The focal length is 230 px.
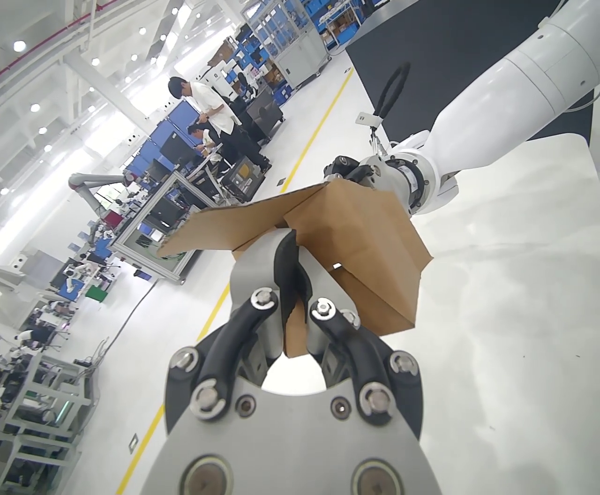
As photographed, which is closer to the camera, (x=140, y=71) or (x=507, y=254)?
(x=507, y=254)

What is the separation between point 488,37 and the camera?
62.2cm

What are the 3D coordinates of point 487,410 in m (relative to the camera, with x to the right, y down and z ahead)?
(0.235, 0.194, 0.248)

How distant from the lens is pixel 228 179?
293.3 cm

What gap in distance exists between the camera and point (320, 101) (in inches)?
146.27

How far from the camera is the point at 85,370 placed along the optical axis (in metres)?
3.103

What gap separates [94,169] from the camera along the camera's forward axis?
5.842 meters

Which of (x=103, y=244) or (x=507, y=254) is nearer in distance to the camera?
(x=507, y=254)

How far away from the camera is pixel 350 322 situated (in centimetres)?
8.3

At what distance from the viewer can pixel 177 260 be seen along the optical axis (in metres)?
2.887

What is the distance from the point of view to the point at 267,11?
456.6 cm

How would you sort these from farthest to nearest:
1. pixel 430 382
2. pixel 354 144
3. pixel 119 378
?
pixel 119 378, pixel 354 144, pixel 430 382

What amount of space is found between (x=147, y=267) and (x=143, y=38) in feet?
23.930

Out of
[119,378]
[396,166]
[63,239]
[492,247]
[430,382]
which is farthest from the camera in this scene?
[63,239]

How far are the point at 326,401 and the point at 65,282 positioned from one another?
27.128 feet

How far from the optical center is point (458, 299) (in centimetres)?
33.9

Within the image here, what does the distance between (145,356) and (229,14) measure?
873.3 cm

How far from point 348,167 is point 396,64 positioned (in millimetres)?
945

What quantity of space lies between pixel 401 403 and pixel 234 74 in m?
5.559

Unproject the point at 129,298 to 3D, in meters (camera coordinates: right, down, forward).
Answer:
(-3.035, 0.901, 4.054)

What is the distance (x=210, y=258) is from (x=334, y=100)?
2.925 meters

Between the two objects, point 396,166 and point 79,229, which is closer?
point 396,166

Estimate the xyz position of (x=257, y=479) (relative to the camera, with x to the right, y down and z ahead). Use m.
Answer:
(-0.008, 0.053, 0.048)
